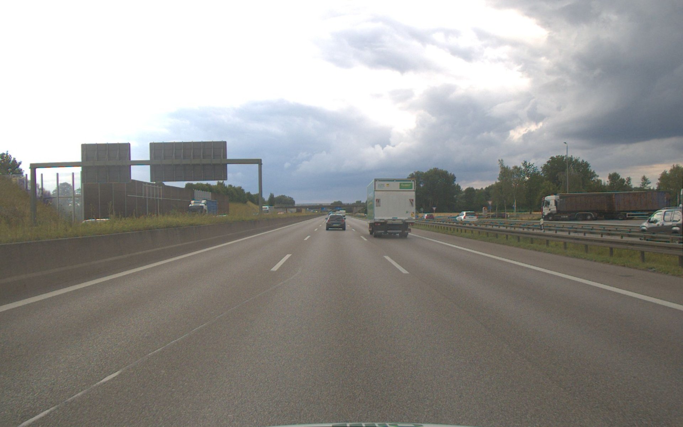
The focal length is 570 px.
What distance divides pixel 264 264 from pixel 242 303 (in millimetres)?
7203

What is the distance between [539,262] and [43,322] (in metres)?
14.3

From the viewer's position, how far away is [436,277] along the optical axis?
541 inches

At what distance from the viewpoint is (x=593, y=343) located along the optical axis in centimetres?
684

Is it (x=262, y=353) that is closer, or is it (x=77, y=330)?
(x=262, y=353)

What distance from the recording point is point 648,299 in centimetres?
1024

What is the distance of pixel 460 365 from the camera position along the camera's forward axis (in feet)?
18.8

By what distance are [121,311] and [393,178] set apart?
25.9 metres

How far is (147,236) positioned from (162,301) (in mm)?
9312

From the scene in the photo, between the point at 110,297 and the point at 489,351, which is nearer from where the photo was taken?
the point at 489,351

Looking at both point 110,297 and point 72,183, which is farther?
point 72,183

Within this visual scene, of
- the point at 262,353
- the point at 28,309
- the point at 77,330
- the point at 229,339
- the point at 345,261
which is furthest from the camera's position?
the point at 345,261

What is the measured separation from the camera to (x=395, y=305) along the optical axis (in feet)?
31.7

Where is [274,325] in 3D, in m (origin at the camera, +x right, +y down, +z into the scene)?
(-0.99, 1.49, 7.81)

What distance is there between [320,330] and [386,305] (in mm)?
2375

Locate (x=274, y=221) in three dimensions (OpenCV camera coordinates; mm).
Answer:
(-7416, 1124, 58470)

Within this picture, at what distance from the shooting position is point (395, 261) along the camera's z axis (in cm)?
1790

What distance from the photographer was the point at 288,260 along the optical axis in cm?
1828

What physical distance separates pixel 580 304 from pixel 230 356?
6280 millimetres

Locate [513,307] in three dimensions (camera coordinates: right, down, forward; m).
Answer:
(2.72, 1.51, 9.36)

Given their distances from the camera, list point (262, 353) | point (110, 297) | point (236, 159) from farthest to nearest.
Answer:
1. point (236, 159)
2. point (110, 297)
3. point (262, 353)

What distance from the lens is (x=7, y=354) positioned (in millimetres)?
6227

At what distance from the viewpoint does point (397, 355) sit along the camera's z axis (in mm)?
6173
